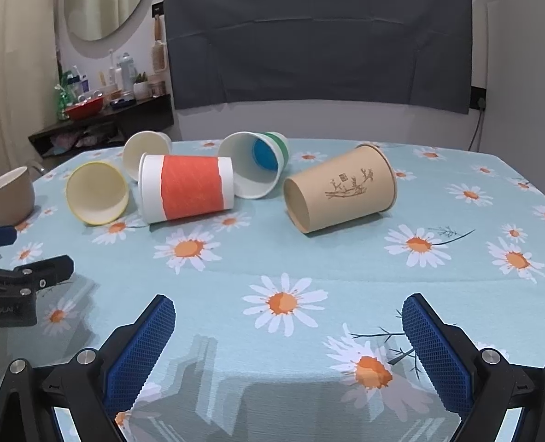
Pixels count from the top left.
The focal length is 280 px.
- Distance from camera to the spot at (251, 146): does it exceed 15 centimetres?
= yes
- At which pixel can you see a kraft cup, and how far away, in centimeters?
= (341, 192), 22.6 centimetres
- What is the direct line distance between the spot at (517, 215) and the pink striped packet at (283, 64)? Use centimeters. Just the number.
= pink striped packet not found
